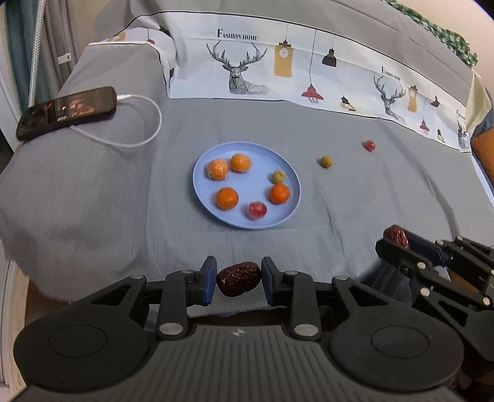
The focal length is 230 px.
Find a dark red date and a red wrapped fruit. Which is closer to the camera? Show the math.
Dark red date: at (238, 278), depth ≈ 13.1 cm
Red wrapped fruit: at (256, 210), depth ≈ 37.9 cm
Compare the depths: 13.1 < 37.9
Closer: dark red date
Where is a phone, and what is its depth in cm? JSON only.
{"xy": [66, 111], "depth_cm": 23.6}
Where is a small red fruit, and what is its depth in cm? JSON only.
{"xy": [369, 145], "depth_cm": 56.6}
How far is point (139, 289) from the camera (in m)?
0.082
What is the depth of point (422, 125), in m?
0.755
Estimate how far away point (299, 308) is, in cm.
7.2
